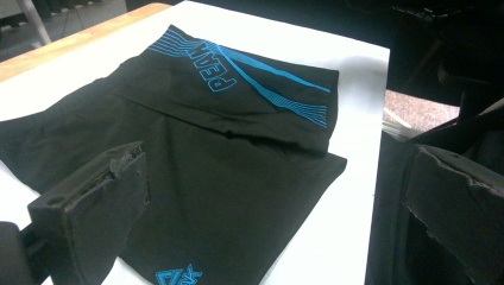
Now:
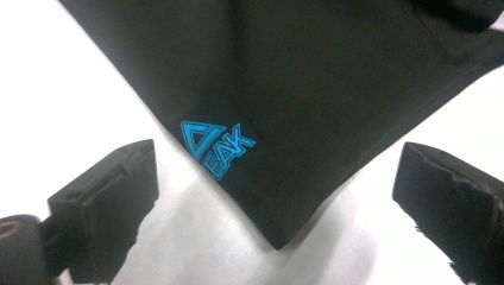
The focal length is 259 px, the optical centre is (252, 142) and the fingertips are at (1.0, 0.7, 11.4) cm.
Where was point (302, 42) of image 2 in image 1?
[220, 196]
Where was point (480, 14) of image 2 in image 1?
[319, 149]
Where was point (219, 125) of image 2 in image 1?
[178, 269]
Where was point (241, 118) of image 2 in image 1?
[192, 259]
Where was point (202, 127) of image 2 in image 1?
[169, 273]
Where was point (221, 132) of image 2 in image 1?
[181, 273]
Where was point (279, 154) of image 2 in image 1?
[218, 276]
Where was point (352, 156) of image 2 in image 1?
[262, 263]
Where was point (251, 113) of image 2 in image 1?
[197, 254]
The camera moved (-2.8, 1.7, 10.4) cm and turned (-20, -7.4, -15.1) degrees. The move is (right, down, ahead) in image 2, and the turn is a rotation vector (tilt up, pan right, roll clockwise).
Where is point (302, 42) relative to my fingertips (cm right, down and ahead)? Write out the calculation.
In image 1: (220, 196)
Lens distortion: small
Corrected for the turn = (220, 196) rotated by (20, 7.4, 15.1) degrees = (253, 100)
Shift in y = 100 - 42 = 58 px
Pixels from centre = 100 - 142 = -42 px
Depth = (focal length * move down - pixels from centre * move ahead) / shift = (259 * 1.7 - (-42) * 10.4) / 58 = (440.3 - (-436.8)) / 58 = 877.1 / 58 = 15.1 cm
Right of the camera = (x - centre x) * depth / focal length = (302 - 252) * 15.1 / 259 = 2.9 cm
Down from the camera = (y - centre y) * depth / focal length = (42 - 142) * 15.1 / 259 = -5.8 cm
Offset = (right, down, depth) - fingertips = (2.9, -5.8, 15.1) - (1.0, 0.7, 11.4) = (1.9, -6.5, 3.7) cm
Between the fingers? no
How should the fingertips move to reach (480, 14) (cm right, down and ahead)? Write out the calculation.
In image 1: (319, 149)
Lens distortion: small
Corrected for the turn = (319, 149) rotated by (20, 7.4, 15.1) degrees = (368, 79)
Shift in x = 368 - 480 = -112 px
Pixels from centre = 368 - 252 = 116 px
Depth = (focal length * move right - pixels from centre * move ahead) / shift = (259 * (-2.8) - 116 * 10.4) / (-112) = (-725.2 - 1206.4) / (-112) = -1931.6 / (-112) = 17.2 cm
Right of the camera: about 15.3 cm
Down from the camera: about -8.6 cm
Offset = (right, down, depth) - fingertips = (15.3, -8.6, 17.2) - (1.0, 0.7, 11.4) = (14.3, -9.3, 5.8) cm
Between the fingers? no
